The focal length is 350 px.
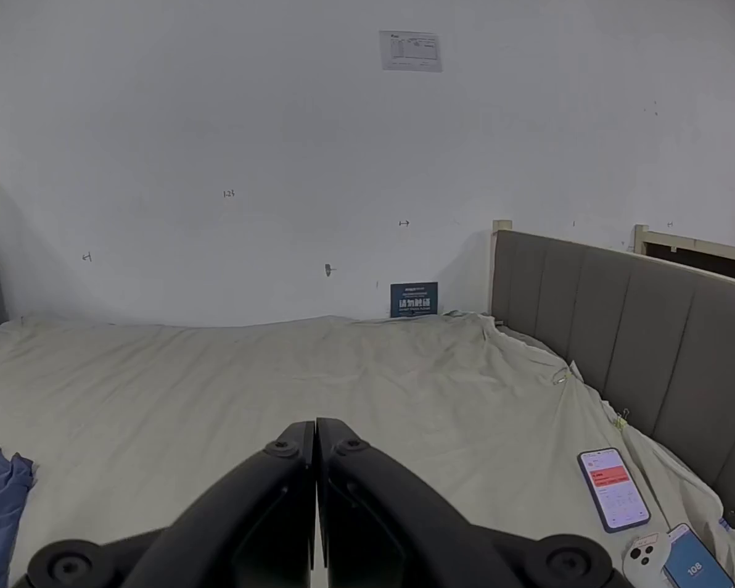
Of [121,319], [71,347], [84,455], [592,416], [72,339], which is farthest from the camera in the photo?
[121,319]

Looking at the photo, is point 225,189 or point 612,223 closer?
point 225,189

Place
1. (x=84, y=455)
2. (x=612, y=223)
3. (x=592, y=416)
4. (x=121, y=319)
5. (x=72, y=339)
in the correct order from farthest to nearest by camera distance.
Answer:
(x=612, y=223) > (x=121, y=319) > (x=72, y=339) > (x=592, y=416) > (x=84, y=455)

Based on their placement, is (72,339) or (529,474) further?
(72,339)

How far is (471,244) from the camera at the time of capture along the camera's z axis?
1246mm

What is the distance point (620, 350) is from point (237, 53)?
1.401 m

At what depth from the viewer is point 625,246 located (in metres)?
1.338

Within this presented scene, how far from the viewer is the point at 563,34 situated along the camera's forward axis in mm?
1081

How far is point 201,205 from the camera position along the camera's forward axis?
1.100 m

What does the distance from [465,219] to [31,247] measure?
5.963 ft

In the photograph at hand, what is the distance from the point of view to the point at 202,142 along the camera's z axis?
1.047 meters

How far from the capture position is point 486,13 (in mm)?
1038

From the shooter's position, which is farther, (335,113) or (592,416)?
(335,113)

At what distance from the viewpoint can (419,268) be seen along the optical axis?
4.087 ft

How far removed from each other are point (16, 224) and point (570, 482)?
2028 mm

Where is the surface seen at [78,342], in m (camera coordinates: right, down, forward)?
(-0.933, 0.178, 0.871)

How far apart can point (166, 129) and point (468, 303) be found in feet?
4.222

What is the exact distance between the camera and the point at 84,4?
794 millimetres

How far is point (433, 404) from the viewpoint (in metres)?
0.673

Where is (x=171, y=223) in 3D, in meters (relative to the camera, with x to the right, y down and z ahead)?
(-0.699, -0.248, 1.100)

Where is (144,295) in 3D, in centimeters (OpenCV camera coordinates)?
(-84.3, 1.8, 115.0)

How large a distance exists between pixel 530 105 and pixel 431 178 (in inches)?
20.63

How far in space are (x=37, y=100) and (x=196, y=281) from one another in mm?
1148
